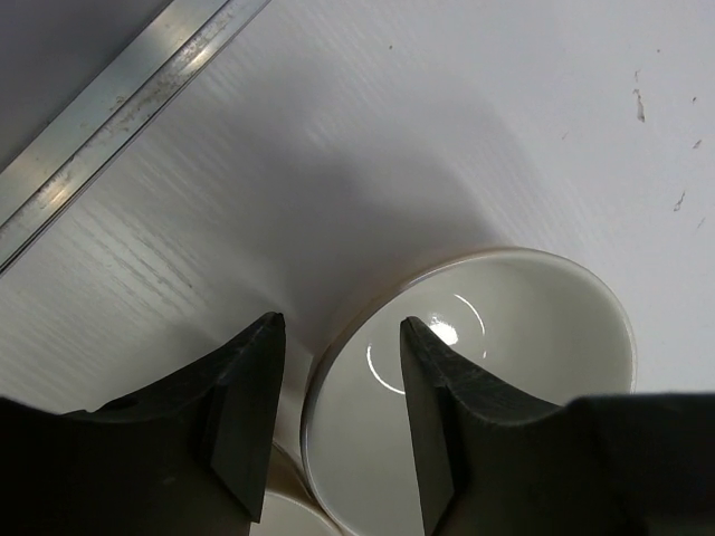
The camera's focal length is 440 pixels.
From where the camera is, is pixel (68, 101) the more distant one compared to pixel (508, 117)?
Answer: no
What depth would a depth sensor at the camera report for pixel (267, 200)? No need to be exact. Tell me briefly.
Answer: 16 cm, roughly.
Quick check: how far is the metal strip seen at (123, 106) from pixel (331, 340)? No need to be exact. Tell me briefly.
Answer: Just about 12 cm.
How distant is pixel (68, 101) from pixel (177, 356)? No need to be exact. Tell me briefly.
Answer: About 10 cm, straight-line.
